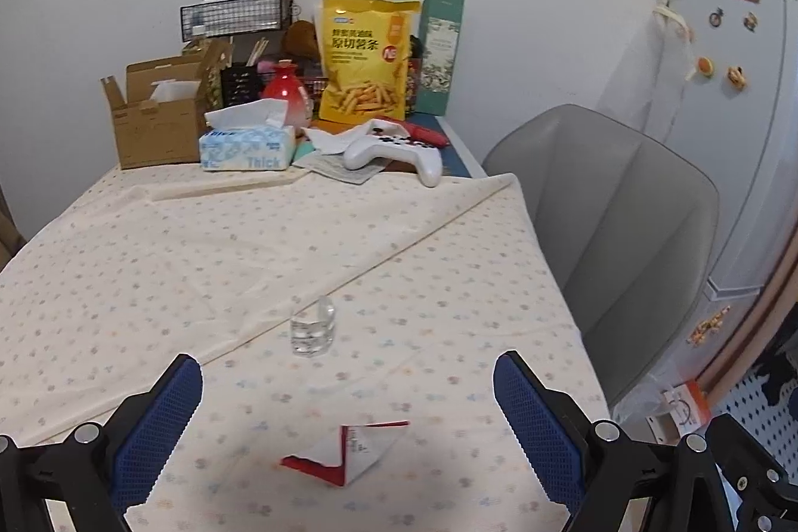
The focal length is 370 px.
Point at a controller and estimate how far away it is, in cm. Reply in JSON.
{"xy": [367, 147], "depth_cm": 55.2}
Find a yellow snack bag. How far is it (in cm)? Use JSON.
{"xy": [364, 31], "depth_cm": 66.0}
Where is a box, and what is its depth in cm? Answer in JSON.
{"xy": [152, 134], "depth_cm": 53.2}
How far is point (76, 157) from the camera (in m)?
1.039
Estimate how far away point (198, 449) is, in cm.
21.3
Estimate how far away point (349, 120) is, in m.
0.758
